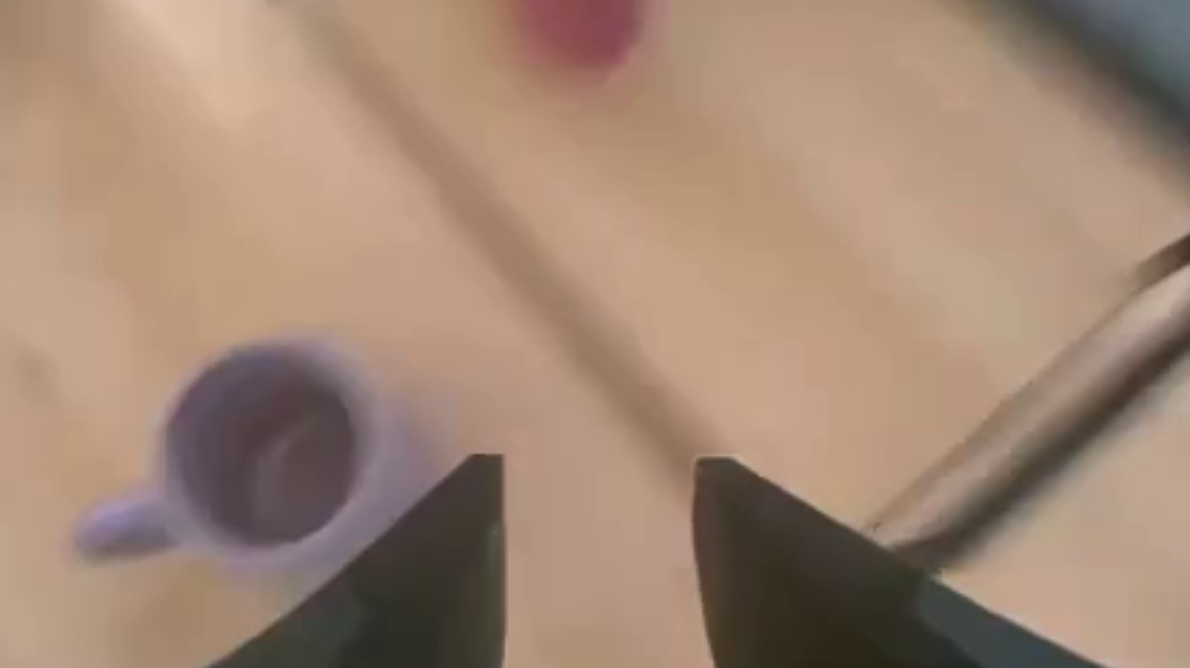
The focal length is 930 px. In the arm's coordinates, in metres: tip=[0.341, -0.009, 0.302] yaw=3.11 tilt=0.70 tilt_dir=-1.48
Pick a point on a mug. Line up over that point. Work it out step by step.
Mug: at (278, 449)
Where the gripper would land: (619, 624)
Offset right in the image ≈ -0.154 m
Offset up in the image ≈ 0.075 m
Image right, in the arm's axes = (cos(yaw), sin(yaw)) = (cos(3.11), sin(3.11)) = (-1.000, 0.032)
Image up, in the arm's axes = (-sin(yaw), cos(yaw)) = (-0.032, -1.000)
Move = offset right × image right + offset up × image up = -0.154 × (-1.000, 0.032) + 0.075 × (-0.032, -1.000) = (0.152, -0.080) m
New position = tip + move = (0.341, -0.009) + (0.152, -0.080) = (0.493, -0.089) m
Distance to move = √(0.152² + (-0.080)²) = 0.172 m
Lined up before the move (within 0.02 m)? 0.172 ≥ 0.02, so no
